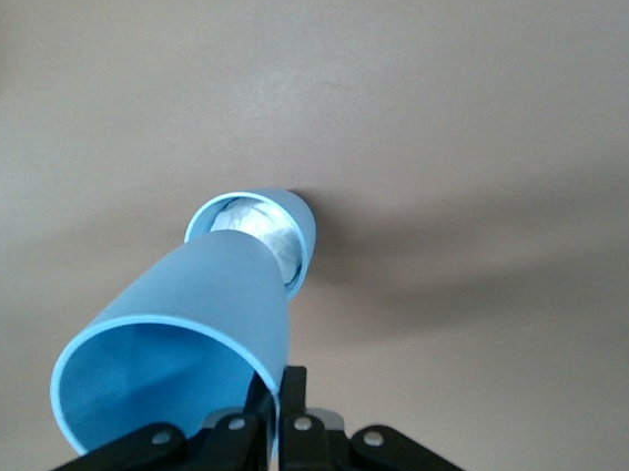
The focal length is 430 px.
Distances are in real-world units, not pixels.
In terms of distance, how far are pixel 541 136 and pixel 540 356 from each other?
17.8cm

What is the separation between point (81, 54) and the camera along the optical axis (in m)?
0.360

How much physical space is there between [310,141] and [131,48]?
0.551 ft

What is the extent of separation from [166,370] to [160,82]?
25.5 cm

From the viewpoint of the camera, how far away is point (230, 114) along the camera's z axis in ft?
1.154

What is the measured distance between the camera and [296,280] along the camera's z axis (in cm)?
28.0

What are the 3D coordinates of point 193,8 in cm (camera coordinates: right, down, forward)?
(-9.6, -18.0, 33.8)

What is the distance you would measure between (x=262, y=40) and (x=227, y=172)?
0.108 metres

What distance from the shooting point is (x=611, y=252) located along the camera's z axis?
32.8cm

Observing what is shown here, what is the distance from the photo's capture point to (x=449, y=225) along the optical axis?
1.127 ft

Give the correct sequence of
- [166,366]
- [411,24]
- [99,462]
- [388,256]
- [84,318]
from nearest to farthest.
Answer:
[99,462], [166,366], [411,24], [388,256], [84,318]

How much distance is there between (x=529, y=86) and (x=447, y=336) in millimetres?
206

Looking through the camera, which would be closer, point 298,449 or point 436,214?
point 298,449

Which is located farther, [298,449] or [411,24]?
[411,24]

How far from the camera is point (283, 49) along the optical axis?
1.096 ft

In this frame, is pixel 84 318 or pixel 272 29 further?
pixel 84 318

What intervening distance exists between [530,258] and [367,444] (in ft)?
0.927

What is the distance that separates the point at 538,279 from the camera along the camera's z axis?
0.341m

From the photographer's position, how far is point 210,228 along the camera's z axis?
0.298 meters

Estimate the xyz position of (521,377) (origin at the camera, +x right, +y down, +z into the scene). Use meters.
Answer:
(0.175, 0.120, 0.361)

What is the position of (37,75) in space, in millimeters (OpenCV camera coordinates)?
(-242, -140, 370)

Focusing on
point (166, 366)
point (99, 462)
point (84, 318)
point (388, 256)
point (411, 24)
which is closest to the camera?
point (99, 462)

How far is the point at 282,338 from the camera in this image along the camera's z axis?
15.8cm
